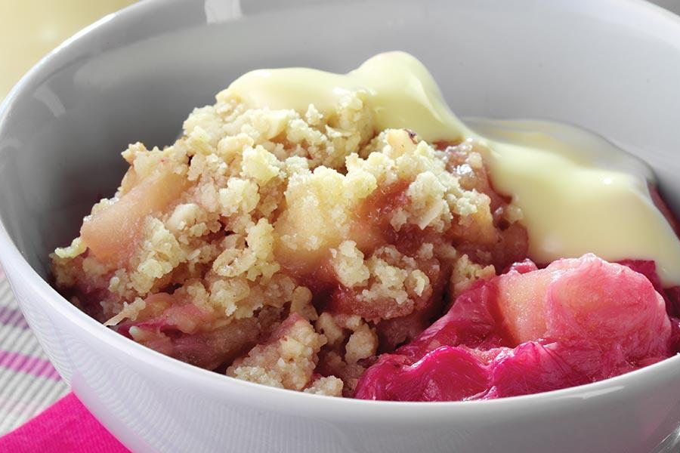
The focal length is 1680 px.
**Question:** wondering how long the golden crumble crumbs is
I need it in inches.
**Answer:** 3.0

